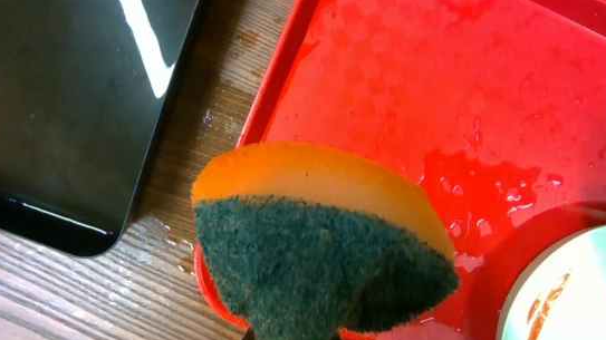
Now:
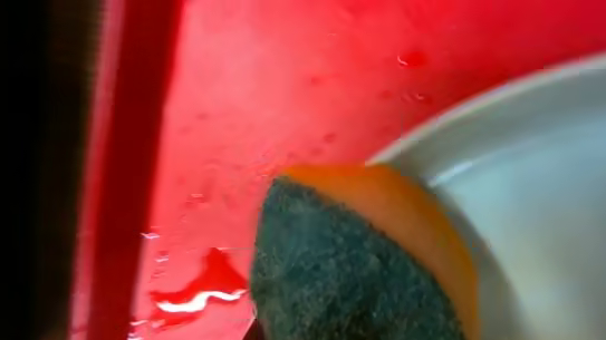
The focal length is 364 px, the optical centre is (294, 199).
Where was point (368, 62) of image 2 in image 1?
[371, 108]
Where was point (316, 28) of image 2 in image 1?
[353, 87]
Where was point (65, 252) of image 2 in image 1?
[182, 165]
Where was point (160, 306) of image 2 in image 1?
hidden
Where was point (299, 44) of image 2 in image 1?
[344, 91]
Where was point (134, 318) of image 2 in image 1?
hidden
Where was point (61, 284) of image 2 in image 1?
[174, 183]
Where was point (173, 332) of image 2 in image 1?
hidden
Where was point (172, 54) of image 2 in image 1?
[281, 75]
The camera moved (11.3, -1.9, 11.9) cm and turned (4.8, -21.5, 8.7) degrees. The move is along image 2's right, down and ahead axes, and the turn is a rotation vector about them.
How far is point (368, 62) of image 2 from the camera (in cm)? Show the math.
Match in image 1: (371, 108)
Lens distortion: small
With the camera's turn undone = (371, 108) rotated by (-4.8, 21.5, -8.7) degrees = (515, 105)
Disparity in x = 515 - 368 = 147 px
Pixels from centre = 515 - 294 = 221 px
Depth = (focal length * move right - pixels from centre * move ahead) / disparity = (364 * 11.3 - 221 * 11.9) / 147 = (4113.2 - 2629.9) / 147 = 1483.3 / 147 = 10.1 cm
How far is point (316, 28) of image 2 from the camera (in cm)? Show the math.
Match in image 1: (353, 87)
Lens distortion: small
With the camera's turn undone = (353, 87) rotated by (-4.8, 21.5, -8.7) degrees = (487, 88)
Disparity in x = 487 - 316 = 171 px
Pixels from centre = 487 - 294 = 193 px
Depth = (focal length * move right - pixels from centre * move ahead) / disparity = (364 * 11.3 - 193 * 11.9) / 171 = (4113.2 - 2296.7) / 171 = 1816.5 / 171 = 10.6 cm
